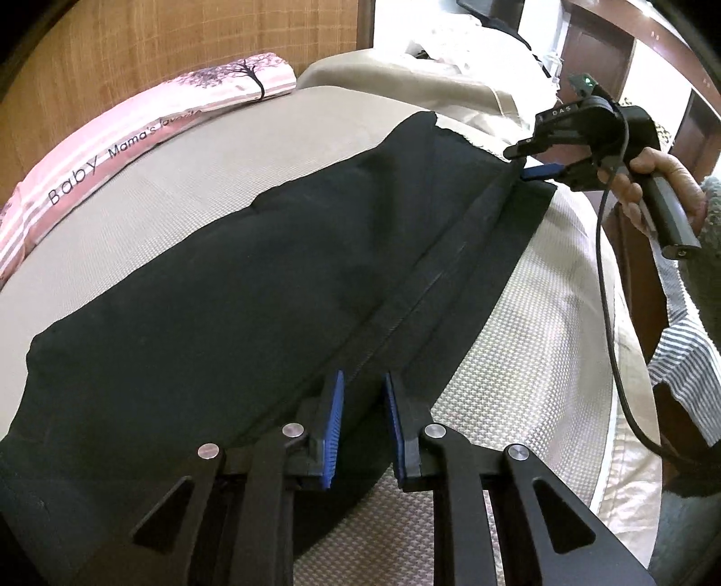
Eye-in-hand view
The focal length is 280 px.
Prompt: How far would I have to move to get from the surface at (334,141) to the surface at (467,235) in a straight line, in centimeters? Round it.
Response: 20

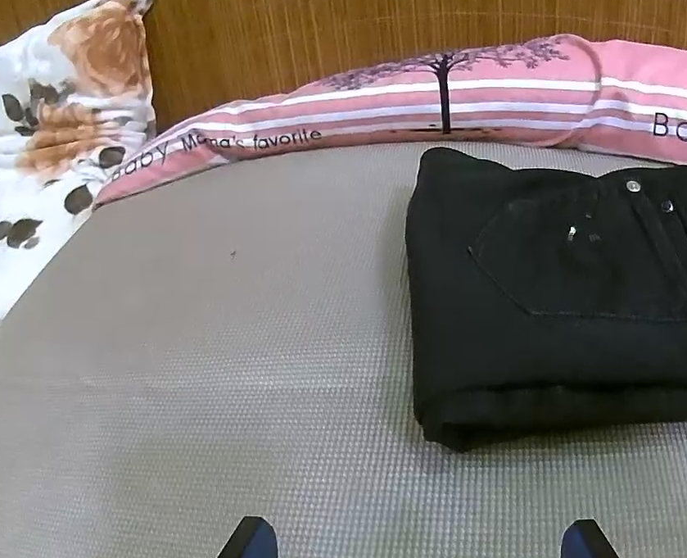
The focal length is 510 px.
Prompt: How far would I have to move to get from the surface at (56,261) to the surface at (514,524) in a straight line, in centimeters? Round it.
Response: 49

